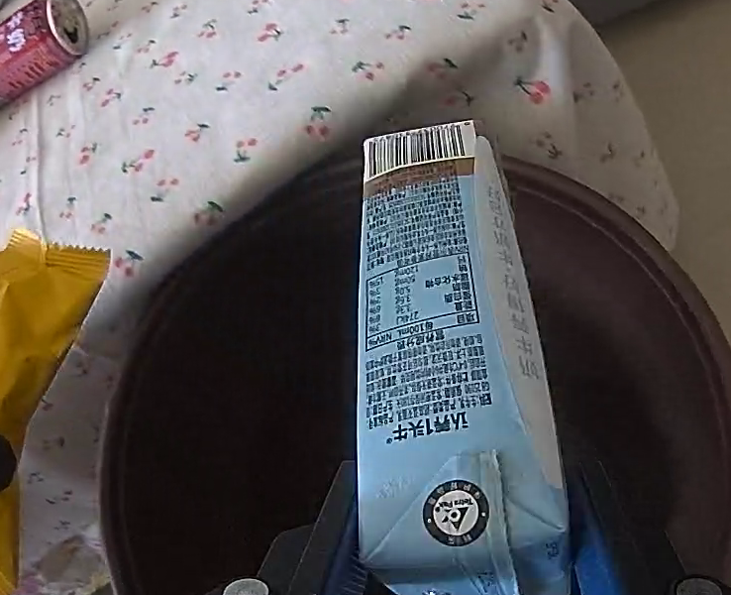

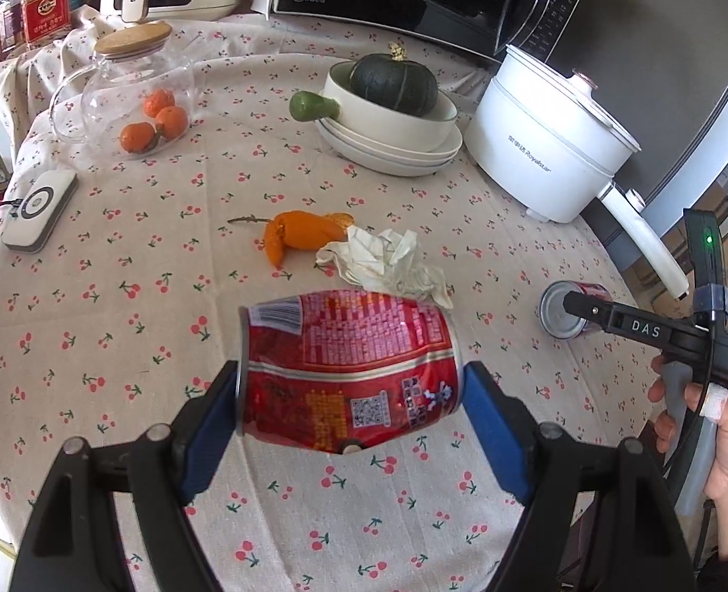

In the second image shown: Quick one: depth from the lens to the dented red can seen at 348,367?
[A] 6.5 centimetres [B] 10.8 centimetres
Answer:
[B]
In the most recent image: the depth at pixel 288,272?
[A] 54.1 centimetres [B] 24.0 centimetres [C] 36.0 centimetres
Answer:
[B]
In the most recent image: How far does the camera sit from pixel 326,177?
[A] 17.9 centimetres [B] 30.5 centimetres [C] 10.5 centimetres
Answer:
[B]
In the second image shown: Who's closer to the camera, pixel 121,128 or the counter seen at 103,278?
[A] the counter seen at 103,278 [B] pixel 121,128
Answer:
[A]
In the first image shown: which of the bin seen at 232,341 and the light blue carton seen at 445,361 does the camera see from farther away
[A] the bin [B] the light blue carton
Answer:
[A]
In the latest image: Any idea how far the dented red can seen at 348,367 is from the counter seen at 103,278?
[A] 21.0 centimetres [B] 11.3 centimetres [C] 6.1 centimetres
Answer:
[A]
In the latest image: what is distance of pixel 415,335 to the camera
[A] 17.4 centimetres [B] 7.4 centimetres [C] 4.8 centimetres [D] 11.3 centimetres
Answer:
[D]
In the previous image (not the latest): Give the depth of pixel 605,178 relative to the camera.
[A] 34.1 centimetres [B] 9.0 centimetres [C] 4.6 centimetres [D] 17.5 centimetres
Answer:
[A]
